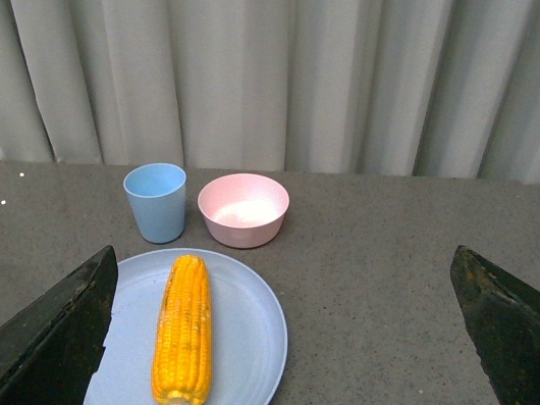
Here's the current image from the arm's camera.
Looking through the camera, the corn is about 33.8 centimetres away.
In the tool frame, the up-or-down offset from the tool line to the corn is 23.4 centimetres down.
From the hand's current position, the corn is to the left.
